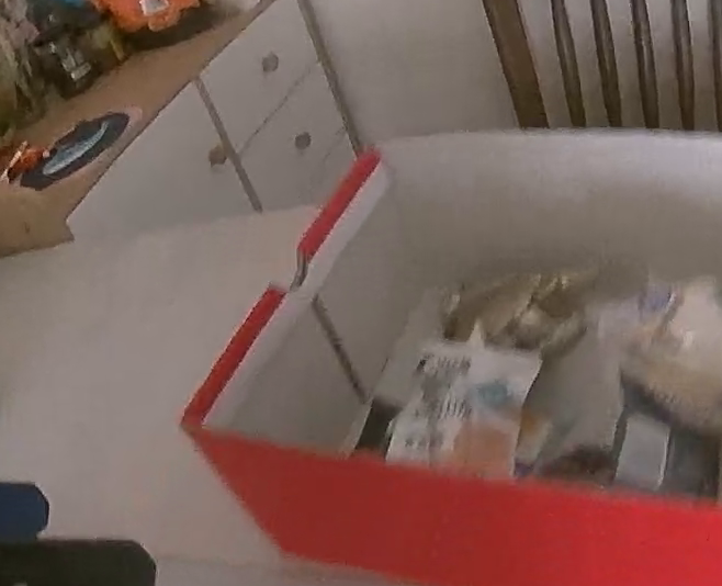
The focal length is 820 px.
**Question:** Give the 3D distance separating the spot at (x=48, y=221) and the spot at (x=683, y=482). No need to be exact. Tell me briefly.
**Answer:** roughly 66 cm

**Question:** I'd like to know which is nearer the camera: the spot at (x=172, y=45) or the spot at (x=223, y=416). Tell me briefly.
**Answer:** It looks like the spot at (x=223, y=416) is nearer.

**Question:** Estimate the camera's range to the spot at (x=48, y=221). No need to be exact. Tell me briefly.
**Answer:** Close to 76 cm.

**Question:** how far is it the spot at (x=223, y=416) to the spot at (x=510, y=412)
No need to be exact. Tell me briefly.
**Answer:** Roughly 13 cm.

**Question:** Tell me if the spot at (x=510, y=412) is farther away than the spot at (x=53, y=454).
**Answer:** No.

**Question:** how far the spot at (x=53, y=454) from the spot at (x=172, y=45)
No need to be exact. Tell me briefly.
**Answer:** roughly 68 cm

**Question:** Let me know the depth of the spot at (x=190, y=30). No need to be exact. Tell me briefly.
**Answer:** Around 103 cm.

**Question:** Need depth of the spot at (x=683, y=482) from the camera. No need to be exact. Tell me briefly.
**Answer:** Roughly 28 cm.

